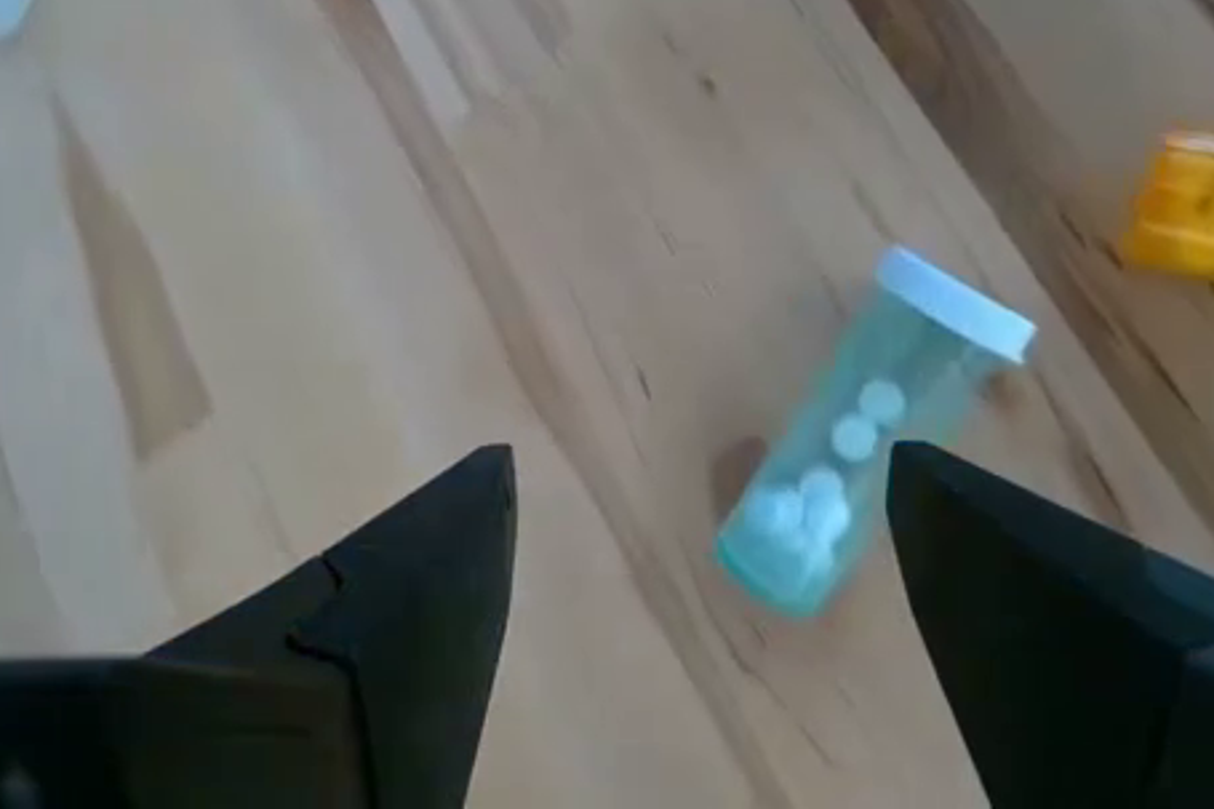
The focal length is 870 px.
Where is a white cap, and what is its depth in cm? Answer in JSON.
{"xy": [951, 303], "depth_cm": 13.1}
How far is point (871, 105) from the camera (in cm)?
15.9
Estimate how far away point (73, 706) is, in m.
0.035
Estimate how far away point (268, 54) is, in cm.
21.9
